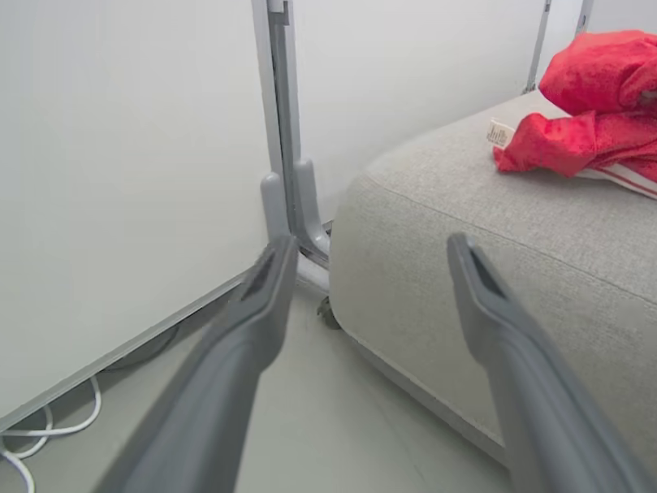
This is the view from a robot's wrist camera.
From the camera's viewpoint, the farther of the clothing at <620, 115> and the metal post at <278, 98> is the metal post.
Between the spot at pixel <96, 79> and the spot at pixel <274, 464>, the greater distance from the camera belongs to the spot at pixel <274, 464>.
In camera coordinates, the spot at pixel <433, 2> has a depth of 81.1cm.
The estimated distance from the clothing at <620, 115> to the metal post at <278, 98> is 50.8cm.
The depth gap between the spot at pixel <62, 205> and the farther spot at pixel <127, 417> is 12.6cm.
